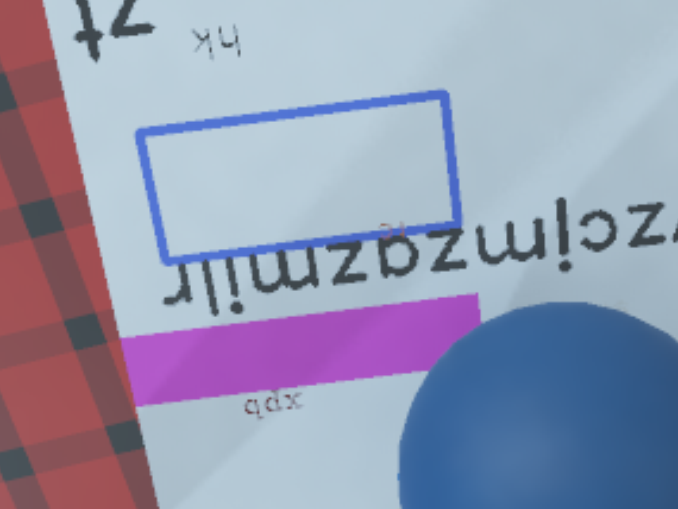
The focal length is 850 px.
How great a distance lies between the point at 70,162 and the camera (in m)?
0.146

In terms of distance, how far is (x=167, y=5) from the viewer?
0.103 metres

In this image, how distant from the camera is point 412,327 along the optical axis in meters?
0.116

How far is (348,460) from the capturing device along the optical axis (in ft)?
0.402

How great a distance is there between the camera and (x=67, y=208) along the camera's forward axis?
148 mm

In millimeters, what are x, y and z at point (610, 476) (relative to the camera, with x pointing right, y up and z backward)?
(26, -21, -80)

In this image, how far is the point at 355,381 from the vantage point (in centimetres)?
11.9

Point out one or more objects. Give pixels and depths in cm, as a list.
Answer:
- ball [576,484]: 8.0 cm
- book [524,122]: 10.6 cm

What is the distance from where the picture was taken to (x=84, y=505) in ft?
0.548

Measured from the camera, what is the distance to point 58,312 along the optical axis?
0.155m

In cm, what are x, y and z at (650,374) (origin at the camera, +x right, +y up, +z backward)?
(3.2, -1.2, -8.6)
